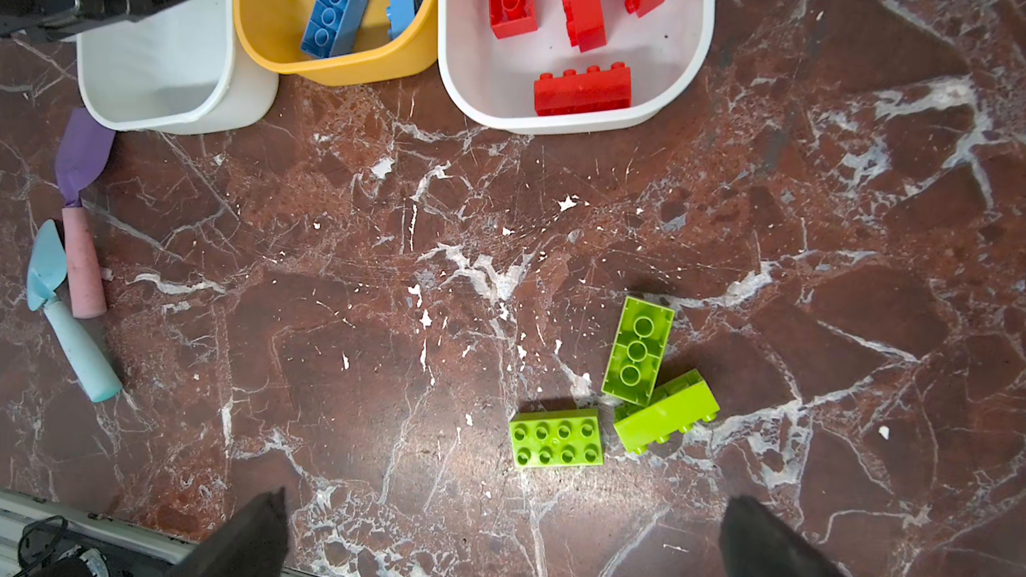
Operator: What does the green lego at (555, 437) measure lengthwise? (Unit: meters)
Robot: 0.062 m, roughly.
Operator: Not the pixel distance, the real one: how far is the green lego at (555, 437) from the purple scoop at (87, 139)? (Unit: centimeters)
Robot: 51.8 cm or so.
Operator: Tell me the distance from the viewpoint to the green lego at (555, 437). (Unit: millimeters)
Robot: Its depth is about 314 mm.
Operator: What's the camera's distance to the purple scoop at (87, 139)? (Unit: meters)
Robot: Close to 0.440 m.
